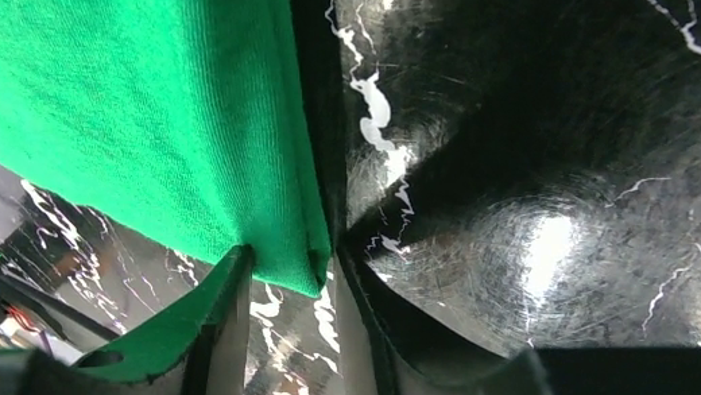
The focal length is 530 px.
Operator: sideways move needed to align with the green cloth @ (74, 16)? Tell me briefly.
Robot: Close to 4.2 cm left.
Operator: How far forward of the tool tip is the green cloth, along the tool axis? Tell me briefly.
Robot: Close to 1.1 cm.
